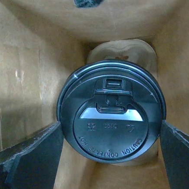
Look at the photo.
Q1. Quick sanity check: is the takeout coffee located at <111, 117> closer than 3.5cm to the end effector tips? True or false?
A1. true

